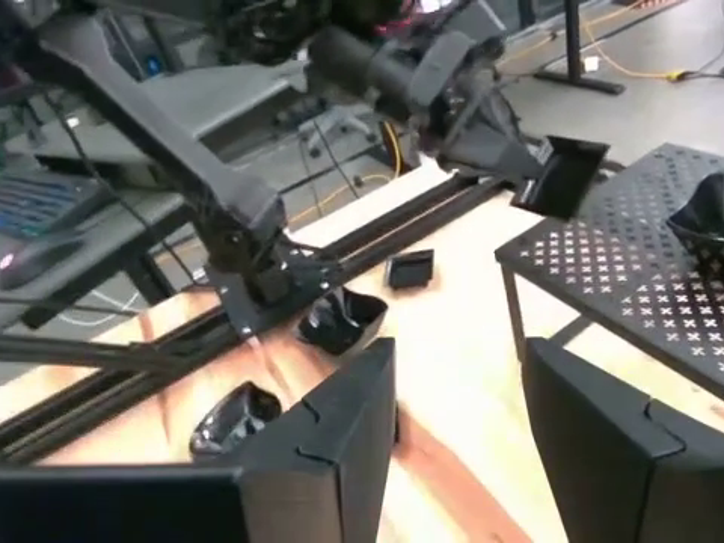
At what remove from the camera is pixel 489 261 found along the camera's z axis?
1.961 feet

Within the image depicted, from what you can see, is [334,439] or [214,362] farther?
[214,362]

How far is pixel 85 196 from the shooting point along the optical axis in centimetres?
92.7

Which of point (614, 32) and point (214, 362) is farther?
point (614, 32)

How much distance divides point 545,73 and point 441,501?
3.41 m

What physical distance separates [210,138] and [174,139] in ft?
1.36

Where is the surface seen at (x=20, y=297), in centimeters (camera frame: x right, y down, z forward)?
(-48.0, 3.7, 74.8)

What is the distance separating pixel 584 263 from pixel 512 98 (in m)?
3.07

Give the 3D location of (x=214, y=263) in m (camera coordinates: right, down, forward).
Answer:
(-0.171, -0.010, 0.601)

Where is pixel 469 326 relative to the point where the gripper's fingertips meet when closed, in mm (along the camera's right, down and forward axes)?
(94, 41, 414)

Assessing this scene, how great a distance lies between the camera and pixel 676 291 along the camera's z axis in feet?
0.97

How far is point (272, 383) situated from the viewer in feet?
1.79

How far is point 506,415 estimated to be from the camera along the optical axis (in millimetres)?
421

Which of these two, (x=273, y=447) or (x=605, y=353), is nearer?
(x=273, y=447)

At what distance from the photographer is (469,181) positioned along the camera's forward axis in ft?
2.41

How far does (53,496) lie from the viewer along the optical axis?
3.7 cm

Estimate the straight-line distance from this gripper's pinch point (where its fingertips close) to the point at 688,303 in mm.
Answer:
254

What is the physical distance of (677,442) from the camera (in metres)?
0.06

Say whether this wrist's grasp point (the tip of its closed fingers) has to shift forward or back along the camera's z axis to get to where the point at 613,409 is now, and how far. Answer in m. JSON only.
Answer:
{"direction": "back", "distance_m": 0.041}

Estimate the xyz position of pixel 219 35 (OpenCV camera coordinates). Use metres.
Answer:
(-0.114, -0.191, 0.408)

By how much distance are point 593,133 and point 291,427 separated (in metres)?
2.76

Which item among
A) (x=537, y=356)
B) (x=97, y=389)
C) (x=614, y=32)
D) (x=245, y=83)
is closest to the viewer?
(x=537, y=356)

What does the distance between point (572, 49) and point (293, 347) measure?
10.347 feet

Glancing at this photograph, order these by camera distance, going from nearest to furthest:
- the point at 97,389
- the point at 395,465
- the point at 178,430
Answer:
the point at 395,465, the point at 178,430, the point at 97,389

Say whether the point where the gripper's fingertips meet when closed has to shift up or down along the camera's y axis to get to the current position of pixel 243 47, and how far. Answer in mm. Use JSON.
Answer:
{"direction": "up", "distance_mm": 197}

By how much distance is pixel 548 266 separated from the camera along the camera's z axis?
353 millimetres
